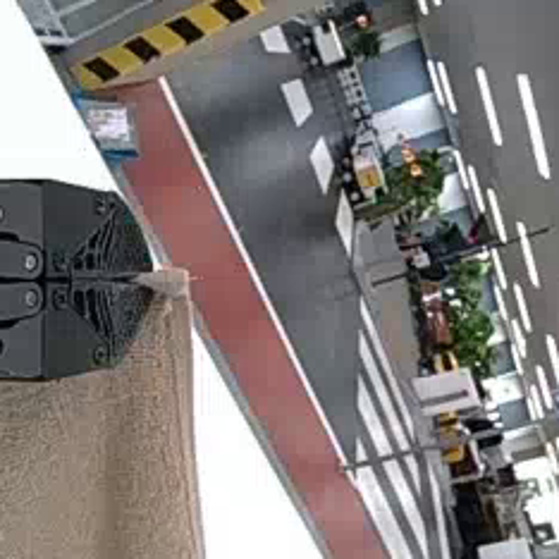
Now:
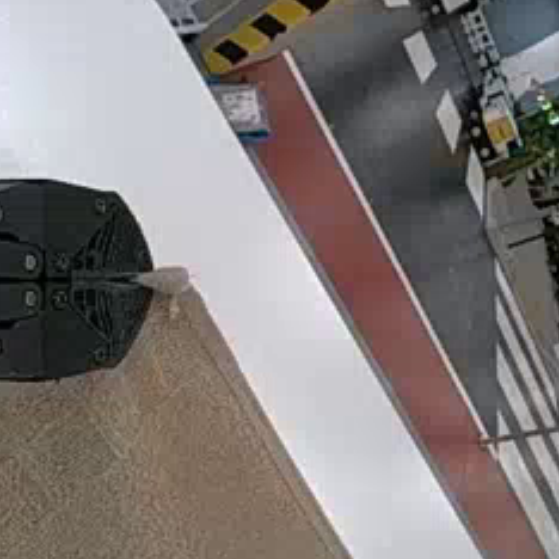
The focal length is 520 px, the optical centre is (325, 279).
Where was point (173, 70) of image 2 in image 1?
[26, 61]
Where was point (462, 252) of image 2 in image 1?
[329, 288]
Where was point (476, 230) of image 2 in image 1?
[344, 268]
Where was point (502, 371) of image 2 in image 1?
[363, 401]
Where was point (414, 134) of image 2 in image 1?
[289, 173]
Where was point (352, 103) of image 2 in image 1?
[228, 137]
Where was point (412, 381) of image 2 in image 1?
[274, 407]
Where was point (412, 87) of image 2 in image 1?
[287, 128]
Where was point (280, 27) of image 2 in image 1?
[154, 52]
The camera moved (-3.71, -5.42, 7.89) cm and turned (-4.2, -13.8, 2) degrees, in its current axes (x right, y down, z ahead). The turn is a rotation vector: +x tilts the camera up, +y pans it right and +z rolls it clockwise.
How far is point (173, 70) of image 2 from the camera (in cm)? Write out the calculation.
In image 1: (26, 61)
Lens distortion: small
Corrected for the turn = (26, 61) rotated by (4.2, 13.8, -2) degrees = (161, 47)
Shift in y = 47 - 70 = -23 px
Pixels from centre = 47 - 279 = -232 px
Depth = (focal length × move down - pixels from centre × move ahead) / shift = (520 × (-5.42) - (-232) × 7.89) / (-23) = (-2818.4 - (-1830.48)) / (-23) = -987.92 / (-23) = 43.0 cm
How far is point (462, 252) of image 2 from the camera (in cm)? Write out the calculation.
In image 1: (329, 288)
Lens distortion: small
Corrected for the turn = (329, 288) rotated by (4.2, 13.8, -2) degrees = (457, 247)
Shift in x = 457 - 462 = -5 px, too small to triangulate
Estimated depth ≈ 502.2 cm
